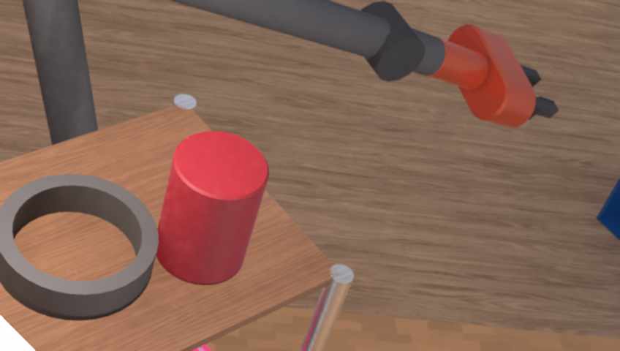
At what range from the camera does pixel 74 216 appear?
0.757 meters

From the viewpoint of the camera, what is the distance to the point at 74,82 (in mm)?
1037

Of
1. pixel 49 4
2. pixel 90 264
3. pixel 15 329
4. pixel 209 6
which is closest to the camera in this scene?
pixel 15 329

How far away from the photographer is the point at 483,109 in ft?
4.368

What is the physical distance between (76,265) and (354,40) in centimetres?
52.4

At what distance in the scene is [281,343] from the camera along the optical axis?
1498 millimetres

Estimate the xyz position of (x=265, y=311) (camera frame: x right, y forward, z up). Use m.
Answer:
(-0.027, 0.741, -0.083)

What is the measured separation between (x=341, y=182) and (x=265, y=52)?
45.0 centimetres

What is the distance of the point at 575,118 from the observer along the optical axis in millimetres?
3063

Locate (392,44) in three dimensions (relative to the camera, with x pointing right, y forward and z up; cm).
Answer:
(8.3, 120.5, 13.0)

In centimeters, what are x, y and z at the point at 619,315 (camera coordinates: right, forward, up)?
(66.5, 259.9, -30.1)

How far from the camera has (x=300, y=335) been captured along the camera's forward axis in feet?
4.969

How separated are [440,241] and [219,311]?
6.330 ft

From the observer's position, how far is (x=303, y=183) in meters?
2.657

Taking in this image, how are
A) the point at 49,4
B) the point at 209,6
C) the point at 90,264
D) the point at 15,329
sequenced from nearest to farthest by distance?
the point at 15,329
the point at 90,264
the point at 49,4
the point at 209,6

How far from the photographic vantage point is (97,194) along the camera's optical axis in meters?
0.748

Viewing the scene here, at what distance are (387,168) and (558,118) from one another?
0.551 meters

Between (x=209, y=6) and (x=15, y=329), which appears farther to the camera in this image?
(x=209, y=6)

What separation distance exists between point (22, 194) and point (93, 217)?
52 millimetres

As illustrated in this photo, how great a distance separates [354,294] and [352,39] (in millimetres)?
1335

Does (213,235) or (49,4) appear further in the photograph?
(49,4)

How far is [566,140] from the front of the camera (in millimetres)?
2988
